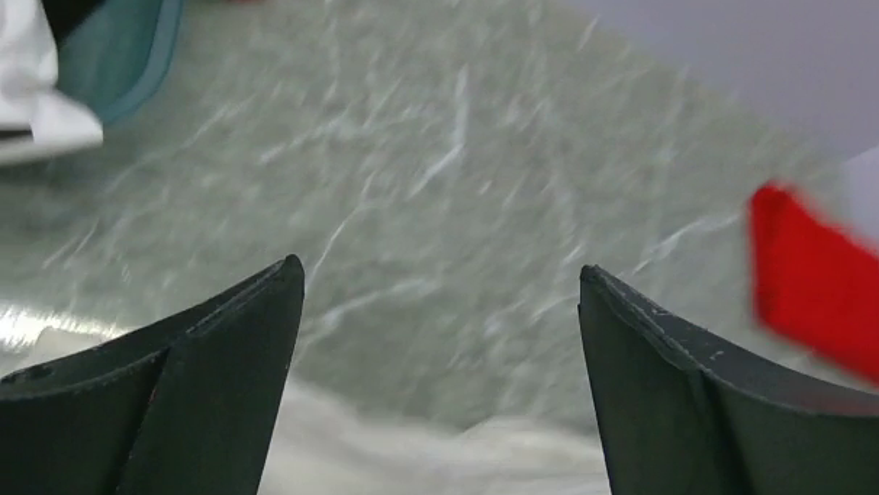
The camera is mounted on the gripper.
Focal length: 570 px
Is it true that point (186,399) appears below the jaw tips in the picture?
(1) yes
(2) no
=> 1
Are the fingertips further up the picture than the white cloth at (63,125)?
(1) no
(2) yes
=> 1
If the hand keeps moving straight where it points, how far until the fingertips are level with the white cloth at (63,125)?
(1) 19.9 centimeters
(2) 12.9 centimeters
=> 2
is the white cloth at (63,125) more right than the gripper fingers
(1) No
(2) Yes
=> 1
